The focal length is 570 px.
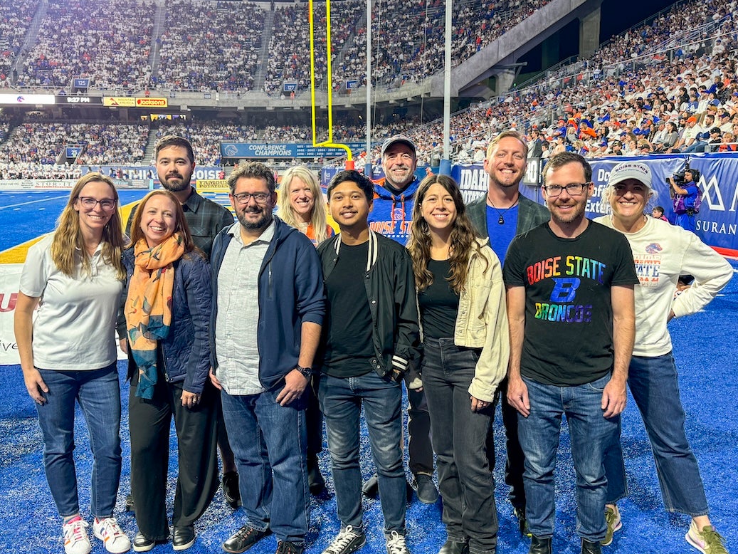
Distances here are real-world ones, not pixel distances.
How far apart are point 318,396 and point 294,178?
4.62 feet

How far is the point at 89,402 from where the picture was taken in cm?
303

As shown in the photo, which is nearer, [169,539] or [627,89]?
[169,539]

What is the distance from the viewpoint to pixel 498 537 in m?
3.18

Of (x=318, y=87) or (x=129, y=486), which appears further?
(x=318, y=87)

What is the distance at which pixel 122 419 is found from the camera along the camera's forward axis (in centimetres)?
480

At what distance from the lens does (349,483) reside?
2950 millimetres

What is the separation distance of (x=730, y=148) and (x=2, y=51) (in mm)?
59180

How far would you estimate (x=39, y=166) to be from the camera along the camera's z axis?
4298 cm

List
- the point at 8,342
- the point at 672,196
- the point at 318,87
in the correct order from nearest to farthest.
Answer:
the point at 8,342
the point at 672,196
the point at 318,87

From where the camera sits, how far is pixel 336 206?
9.25 ft

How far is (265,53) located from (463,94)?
21.9m

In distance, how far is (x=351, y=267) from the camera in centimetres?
285

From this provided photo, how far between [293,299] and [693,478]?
2.21 meters

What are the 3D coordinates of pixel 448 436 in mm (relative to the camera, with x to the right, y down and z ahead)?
(401, 802, 2880)

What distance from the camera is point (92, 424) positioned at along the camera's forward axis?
120 inches

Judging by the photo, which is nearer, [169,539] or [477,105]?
[169,539]

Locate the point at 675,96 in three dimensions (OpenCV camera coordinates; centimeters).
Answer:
(994, -586, 1814)

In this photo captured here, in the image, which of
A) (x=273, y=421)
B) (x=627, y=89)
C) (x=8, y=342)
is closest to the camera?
(x=273, y=421)

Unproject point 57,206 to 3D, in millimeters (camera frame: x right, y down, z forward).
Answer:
(-13560, -3094, 24603)

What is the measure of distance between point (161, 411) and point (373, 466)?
1.60 m

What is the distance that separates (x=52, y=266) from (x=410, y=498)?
2.46 meters

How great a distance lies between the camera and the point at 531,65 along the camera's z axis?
146 feet
